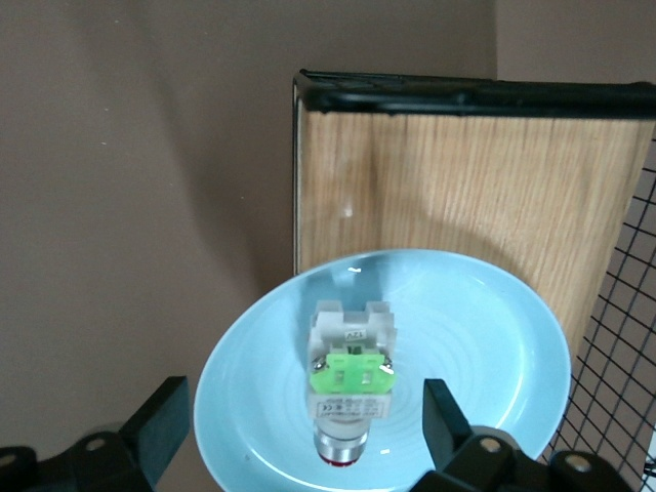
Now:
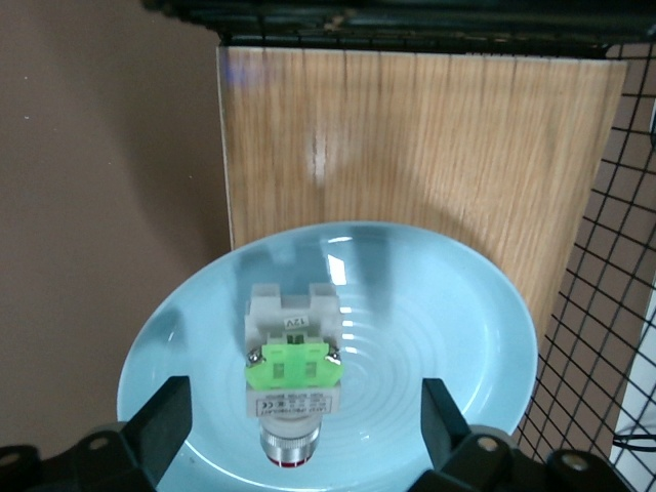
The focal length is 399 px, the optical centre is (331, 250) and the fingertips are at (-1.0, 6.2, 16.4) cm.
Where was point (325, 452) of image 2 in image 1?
[372, 455]
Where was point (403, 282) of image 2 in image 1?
[448, 303]
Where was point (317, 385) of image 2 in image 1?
[371, 391]
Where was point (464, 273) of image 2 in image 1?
[504, 296]
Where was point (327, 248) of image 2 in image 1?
[382, 271]
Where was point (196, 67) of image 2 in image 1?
[253, 100]
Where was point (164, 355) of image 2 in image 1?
[234, 360]
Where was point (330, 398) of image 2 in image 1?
[382, 404]
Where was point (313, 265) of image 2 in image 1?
[369, 285]
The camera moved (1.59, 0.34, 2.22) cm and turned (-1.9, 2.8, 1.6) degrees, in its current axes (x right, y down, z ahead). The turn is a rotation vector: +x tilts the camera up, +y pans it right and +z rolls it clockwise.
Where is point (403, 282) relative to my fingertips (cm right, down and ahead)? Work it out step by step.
Match in image 1: (448, 303)
Lens distortion: small
With the camera's turn undone = (448, 303) rotated by (1.9, -2.8, -1.6) degrees = (428, 286)
Parallax in x = 428 - 403 = 25 px
Pixels from centre = 428 - 331 = 97 px
Depth = (focal length * move right - pixels from centre * move ahead) / parallax = (399 * 1.59 - 97 * 2.22) / 25 = (634.41 - 215.34) / 25 = 419.07 / 25 = 16.8 cm
Right of the camera = (x - centre x) * depth / focal length = (403 - 331) * 16.8 / 399 = 3.0 cm
Down from the camera = (y - centre y) * depth / focal length = (282 - 250) * 16.8 / 399 = 1.3 cm
From the fingertips = (right, down, depth) - fingertips = (3.0, 1.3, 16.8) - (-1.0, 6.2, 16.4) = (4.0, -4.9, 0.4) cm
If I closed now, would that point be between the fingertips? no
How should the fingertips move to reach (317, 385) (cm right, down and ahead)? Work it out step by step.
Match in image 1: (371, 391)
Lens distortion: small
With the camera's turn undone = (371, 391) rotated by (1.9, -2.8, -1.6) degrees = (355, 375)
Parallax in x = 355 - 317 = 38 px
Pixels from centre = 355 - 331 = 24 px
Depth = (focal length * move right - pixels from centre * move ahead) / parallax = (399 * 1.59 - 24 * 2.22) / 38 = (634.41 - 53.28) / 38 = 581.13 / 38 = 15.3 cm
Right of the camera = (x - centre x) * depth / focal length = (317 - 331) * 15.3 / 399 = -0.5 cm
Down from the camera = (y - centre y) * depth / focal length = (385 - 250) * 15.3 / 399 = 5.2 cm
From the fingertips = (right, down, depth) - fingertips = (-0.5, 5.2, 15.3) - (-1.0, 6.2, 16.4) = (0.5, -1.0, -1.1) cm
If I closed now, would that point be between the fingertips? maybe
